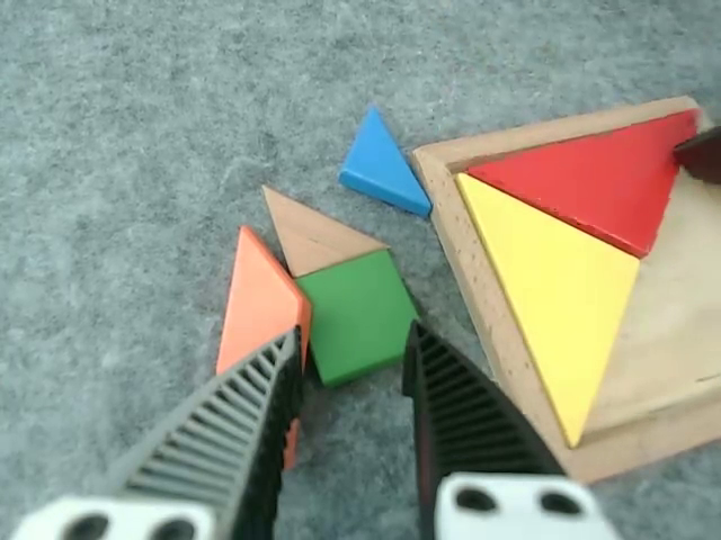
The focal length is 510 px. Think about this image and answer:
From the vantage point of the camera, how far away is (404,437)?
15.2cm

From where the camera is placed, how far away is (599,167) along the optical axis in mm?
188

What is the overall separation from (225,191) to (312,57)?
0.066 m

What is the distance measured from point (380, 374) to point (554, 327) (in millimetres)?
58

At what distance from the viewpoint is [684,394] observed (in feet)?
0.523

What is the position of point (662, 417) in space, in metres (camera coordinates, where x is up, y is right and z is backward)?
(-0.046, 0.095, -0.155)

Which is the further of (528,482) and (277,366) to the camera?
(277,366)

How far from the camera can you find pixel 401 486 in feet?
0.489

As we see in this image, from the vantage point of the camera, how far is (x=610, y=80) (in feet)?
0.677

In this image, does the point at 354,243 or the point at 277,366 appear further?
the point at 354,243

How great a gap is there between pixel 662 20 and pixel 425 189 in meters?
0.147

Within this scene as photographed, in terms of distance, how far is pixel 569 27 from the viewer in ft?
0.704

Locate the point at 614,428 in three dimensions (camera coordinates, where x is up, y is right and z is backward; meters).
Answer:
(-0.049, 0.079, -0.154)

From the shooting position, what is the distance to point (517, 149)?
187mm

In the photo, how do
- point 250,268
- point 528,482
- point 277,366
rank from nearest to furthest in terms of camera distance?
point 528,482, point 277,366, point 250,268

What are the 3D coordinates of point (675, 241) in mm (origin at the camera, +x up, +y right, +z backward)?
(9, 114, -181)

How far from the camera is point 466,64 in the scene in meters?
0.201

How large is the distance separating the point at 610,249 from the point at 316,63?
12.8cm

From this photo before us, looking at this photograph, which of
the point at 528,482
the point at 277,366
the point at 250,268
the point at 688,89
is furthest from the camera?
the point at 688,89

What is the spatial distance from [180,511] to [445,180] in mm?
138

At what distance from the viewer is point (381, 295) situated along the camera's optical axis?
0.156 metres

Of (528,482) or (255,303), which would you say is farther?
(255,303)

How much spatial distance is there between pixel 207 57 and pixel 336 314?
0.382 ft
